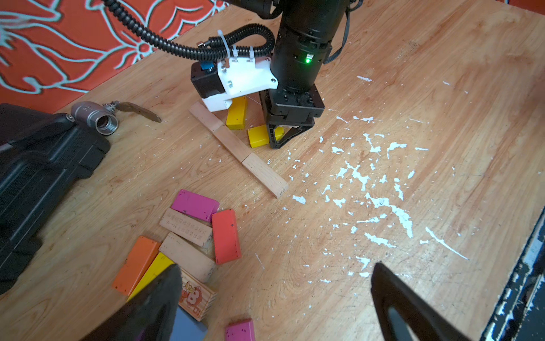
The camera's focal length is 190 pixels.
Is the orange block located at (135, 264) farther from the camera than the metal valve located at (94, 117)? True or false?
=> false
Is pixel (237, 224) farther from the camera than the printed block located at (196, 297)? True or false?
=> true
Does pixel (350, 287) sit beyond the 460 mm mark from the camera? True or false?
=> false
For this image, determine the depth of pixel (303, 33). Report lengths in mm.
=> About 192 mm.
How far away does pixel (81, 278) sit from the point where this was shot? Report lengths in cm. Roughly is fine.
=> I'd estimate 26 cm.
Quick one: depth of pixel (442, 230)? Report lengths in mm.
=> About 244 mm.
